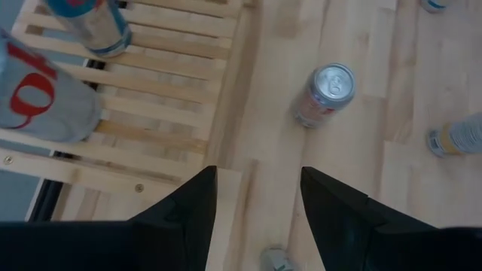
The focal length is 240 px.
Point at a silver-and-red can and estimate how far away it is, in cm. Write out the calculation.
Location: (50, 108)
Edge pixels: (14, 129), (55, 66)
Span in pixels = sqrt((55 - 14)^2 + (129 - 66)^2) = 75 px
True span ≈ 5.6 cm
Depth = focal length * true span / span in pixels = 240 * 5.6 / 75 = 17.9 cm
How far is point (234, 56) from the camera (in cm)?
45.8
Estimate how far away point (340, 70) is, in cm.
32.1
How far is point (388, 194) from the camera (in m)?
0.409
